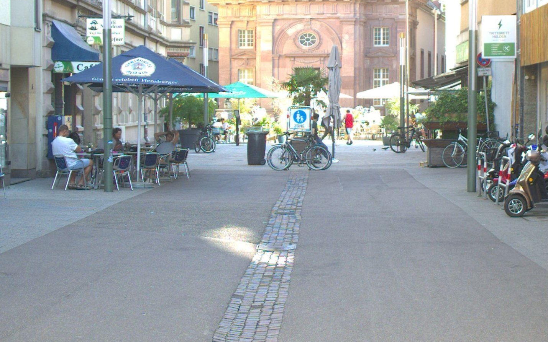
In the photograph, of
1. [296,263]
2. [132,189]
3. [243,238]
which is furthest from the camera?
[132,189]

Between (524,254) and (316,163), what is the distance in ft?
71.0

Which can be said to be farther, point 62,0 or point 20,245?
point 62,0

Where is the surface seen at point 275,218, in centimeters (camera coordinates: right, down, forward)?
(2, 74, 2066)

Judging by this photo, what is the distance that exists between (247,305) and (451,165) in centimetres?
2653

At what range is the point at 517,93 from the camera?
36704mm

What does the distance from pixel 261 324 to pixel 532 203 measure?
10.5 metres

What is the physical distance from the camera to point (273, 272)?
13.9 m

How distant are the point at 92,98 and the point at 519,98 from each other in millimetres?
11834

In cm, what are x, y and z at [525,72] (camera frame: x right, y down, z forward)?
(705, -273, 3656)

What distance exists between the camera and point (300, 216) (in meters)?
21.1

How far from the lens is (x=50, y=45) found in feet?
95.1

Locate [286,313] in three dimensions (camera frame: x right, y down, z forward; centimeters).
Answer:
(11, 117, 1082)

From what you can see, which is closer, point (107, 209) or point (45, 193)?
point (107, 209)

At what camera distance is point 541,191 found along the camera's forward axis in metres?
20.0

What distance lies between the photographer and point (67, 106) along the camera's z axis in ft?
111

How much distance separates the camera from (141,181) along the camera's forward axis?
93.6 feet

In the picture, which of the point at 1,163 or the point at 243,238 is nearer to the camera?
the point at 243,238

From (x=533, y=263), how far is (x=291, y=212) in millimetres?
7637

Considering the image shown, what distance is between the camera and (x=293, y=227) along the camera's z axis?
1925 cm

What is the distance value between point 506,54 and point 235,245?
15967 mm

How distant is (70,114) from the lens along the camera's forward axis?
33.2 m

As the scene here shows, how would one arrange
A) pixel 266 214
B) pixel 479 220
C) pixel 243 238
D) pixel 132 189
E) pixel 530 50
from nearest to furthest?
1. pixel 243 238
2. pixel 479 220
3. pixel 266 214
4. pixel 132 189
5. pixel 530 50
